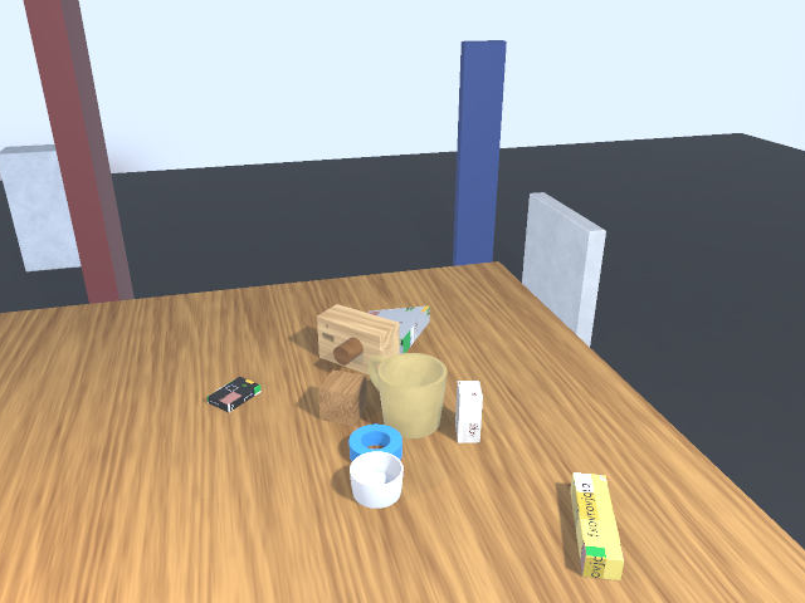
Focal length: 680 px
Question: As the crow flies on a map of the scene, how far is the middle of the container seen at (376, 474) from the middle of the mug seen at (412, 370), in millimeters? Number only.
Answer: 125

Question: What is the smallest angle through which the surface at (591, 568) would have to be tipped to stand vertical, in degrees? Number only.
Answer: 0

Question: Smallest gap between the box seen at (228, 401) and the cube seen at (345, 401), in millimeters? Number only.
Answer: 94

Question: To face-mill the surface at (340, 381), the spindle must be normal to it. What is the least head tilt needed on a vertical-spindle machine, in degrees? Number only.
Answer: 0

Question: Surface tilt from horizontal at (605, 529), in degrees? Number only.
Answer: 0

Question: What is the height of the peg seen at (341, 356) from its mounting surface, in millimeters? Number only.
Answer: 29

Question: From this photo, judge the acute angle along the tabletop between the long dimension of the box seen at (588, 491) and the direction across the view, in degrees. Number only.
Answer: 83

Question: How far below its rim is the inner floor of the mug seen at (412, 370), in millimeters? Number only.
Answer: 67

